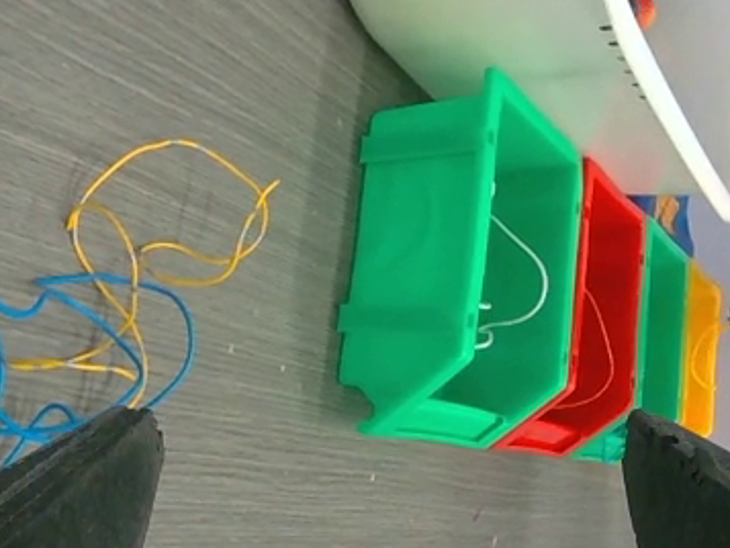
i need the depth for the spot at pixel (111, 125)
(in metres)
0.305 metres or so.
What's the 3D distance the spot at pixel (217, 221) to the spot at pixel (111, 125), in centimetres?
The distance is about 6.1 centimetres.
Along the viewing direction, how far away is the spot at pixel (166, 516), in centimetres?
31.8 centimetres.
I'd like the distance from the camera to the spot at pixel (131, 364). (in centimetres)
The depth is 30.7 centimetres.
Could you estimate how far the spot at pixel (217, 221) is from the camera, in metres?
Its depth is about 0.346 metres.
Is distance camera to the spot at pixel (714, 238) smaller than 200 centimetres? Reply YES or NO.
YES.
